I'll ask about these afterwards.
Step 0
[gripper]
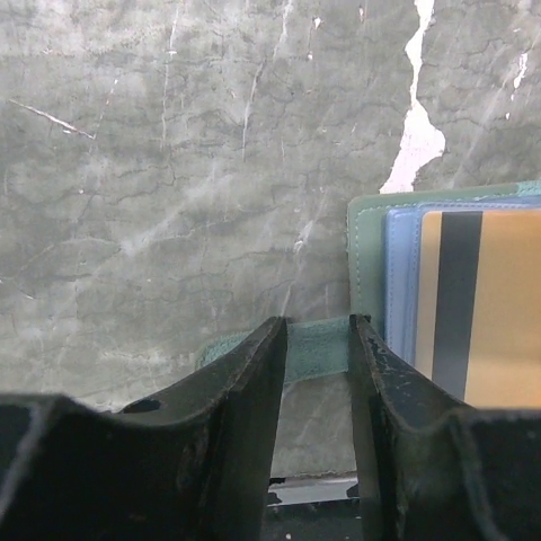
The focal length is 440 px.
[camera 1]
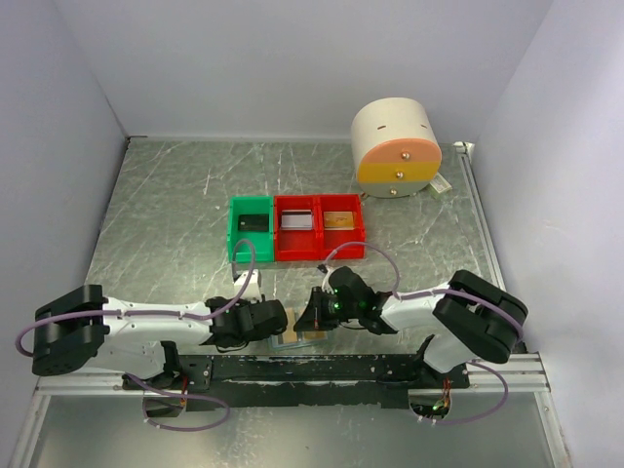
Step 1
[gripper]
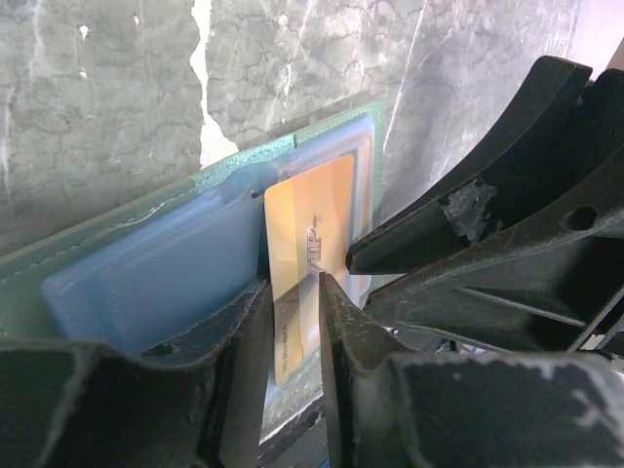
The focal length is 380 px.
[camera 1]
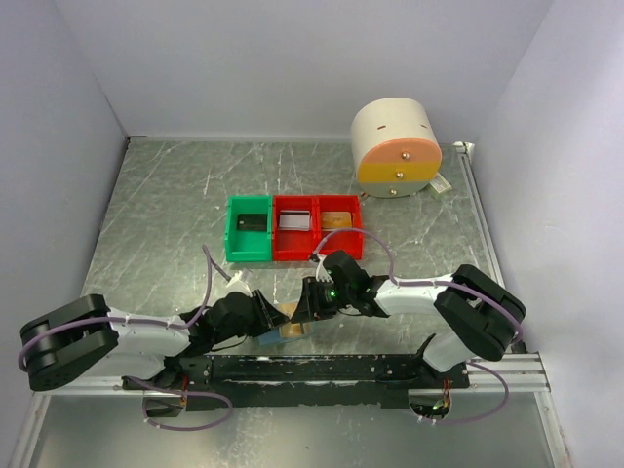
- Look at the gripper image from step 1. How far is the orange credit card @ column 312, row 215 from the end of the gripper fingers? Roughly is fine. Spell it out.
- Three centimetres.
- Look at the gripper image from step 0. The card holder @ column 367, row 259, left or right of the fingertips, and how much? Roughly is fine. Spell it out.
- Right by one centimetre.
